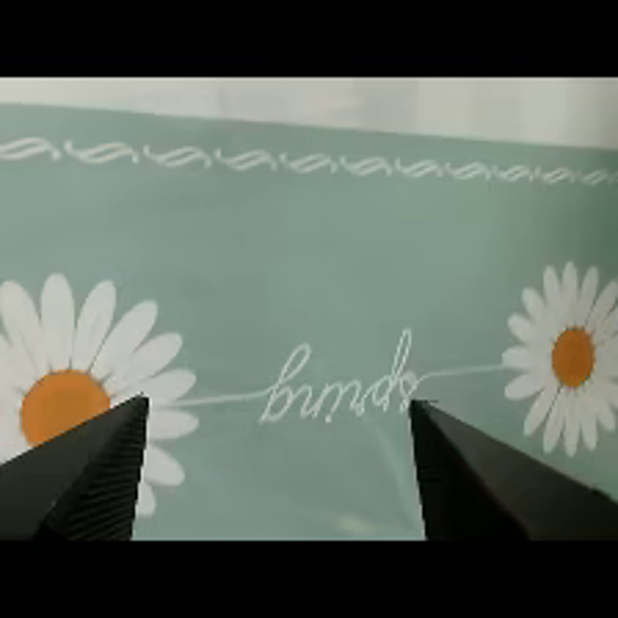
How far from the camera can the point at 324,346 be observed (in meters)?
0.349

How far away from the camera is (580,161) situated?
42.6 cm

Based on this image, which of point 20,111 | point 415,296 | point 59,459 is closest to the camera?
point 59,459

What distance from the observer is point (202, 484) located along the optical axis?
321 mm

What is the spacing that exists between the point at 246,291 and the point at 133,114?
9.8 cm

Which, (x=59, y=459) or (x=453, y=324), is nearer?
(x=59, y=459)

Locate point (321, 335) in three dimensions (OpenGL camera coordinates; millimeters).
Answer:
(17, -8, -348)

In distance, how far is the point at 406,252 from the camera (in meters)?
0.370

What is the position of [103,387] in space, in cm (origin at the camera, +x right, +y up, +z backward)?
(-8.4, -3.1, -30.0)

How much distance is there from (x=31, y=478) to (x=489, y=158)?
1.193 ft

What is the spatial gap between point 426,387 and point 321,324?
0.252ft

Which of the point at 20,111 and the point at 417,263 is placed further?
the point at 417,263

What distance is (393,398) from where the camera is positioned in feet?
1.206

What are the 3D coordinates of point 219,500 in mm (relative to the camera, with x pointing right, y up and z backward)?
(-34, -89, -325)

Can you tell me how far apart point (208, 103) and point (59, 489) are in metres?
0.268

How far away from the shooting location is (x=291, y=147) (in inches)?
13.31

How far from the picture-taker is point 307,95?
34.1 centimetres

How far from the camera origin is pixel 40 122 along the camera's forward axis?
0.939ft

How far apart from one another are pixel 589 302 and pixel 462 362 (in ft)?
0.363

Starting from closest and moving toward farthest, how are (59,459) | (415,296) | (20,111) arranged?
(59,459) → (20,111) → (415,296)

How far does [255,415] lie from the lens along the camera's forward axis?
333mm
